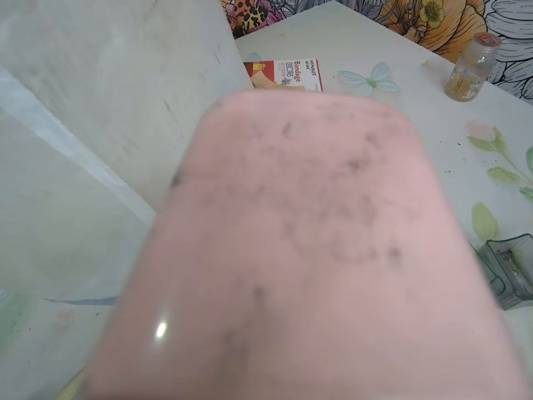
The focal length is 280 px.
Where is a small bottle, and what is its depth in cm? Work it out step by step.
Location: (471, 66)
Edge pixels: (458, 59), (489, 75)
Span in pixels = sqrt((489 - 458)**2 + (75 - 59)**2) = 35 px
Physical span ~ 5.3 cm
Depth = focal length * physical span / span in pixels = 280 * 5.3 / 35 = 42.4 cm
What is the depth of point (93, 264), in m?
0.171
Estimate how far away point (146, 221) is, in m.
0.157
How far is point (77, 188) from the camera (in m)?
0.130
